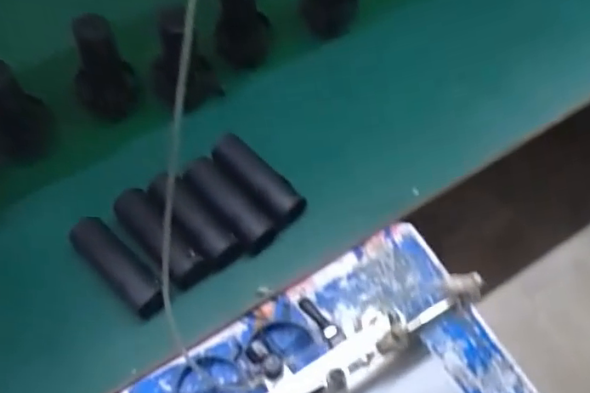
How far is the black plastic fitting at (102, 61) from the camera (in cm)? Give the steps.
Edge pixels: (73, 19), (124, 118)
True size ≈ 17.2 cm
Apparent size = √((124 - 73)² + (118 - 19)²) = 111 px
Focal length ≈ 570 px
Depth = focal length × true size / apparent size = 570 × 17.2 / 111 = 88.3 cm
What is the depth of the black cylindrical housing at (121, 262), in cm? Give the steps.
Edge pixels: (76, 223), (160, 309)
True size ≈ 16.9 cm
Apparent size = √((160 - 76)² + (309 - 223)²) = 120 px
Depth = focal length × true size / apparent size = 570 × 16.9 / 120 = 80.3 cm
